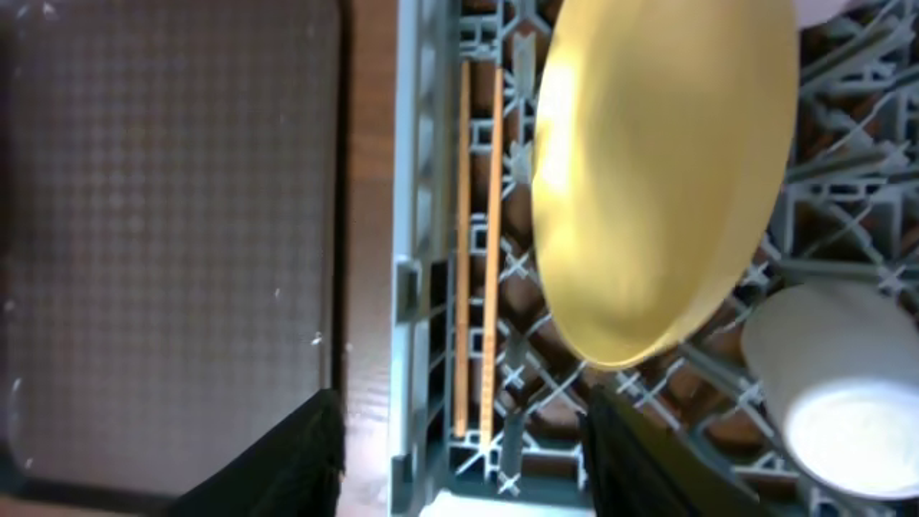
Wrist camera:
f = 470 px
How far ahead, along the approach direction, is the chopsticks at pixel column 494, row 247 from the gripper fingers? No need to be exact. 8 in
how much left or right till im lined up with the rack at pixel column 409, row 216
No need to be exact. left: 1 in
How much do the fingers need to go left or right to get in line with the chopsticks at pixel column 494, row 247? No need to be exact. right: 1 in
depth of the rack at pixel column 409, row 216
No need to be exact. 9 in
